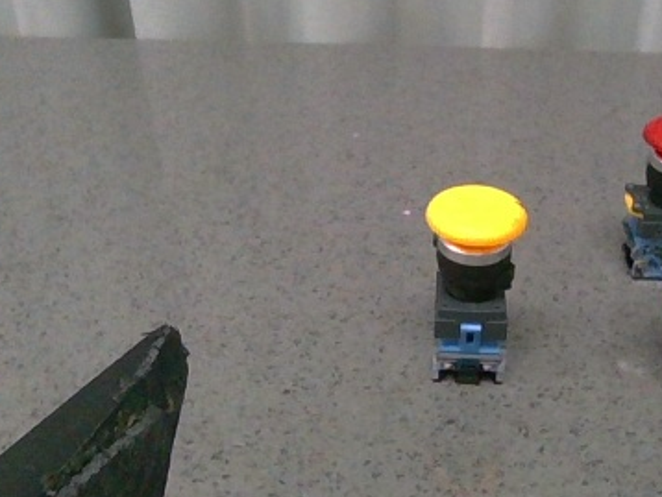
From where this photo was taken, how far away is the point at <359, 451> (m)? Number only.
0.283
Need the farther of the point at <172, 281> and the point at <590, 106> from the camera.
point at <590, 106>
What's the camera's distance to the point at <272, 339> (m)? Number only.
0.337
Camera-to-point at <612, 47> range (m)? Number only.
0.640
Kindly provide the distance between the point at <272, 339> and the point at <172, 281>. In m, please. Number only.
0.069
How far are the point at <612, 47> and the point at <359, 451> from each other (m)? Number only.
0.505
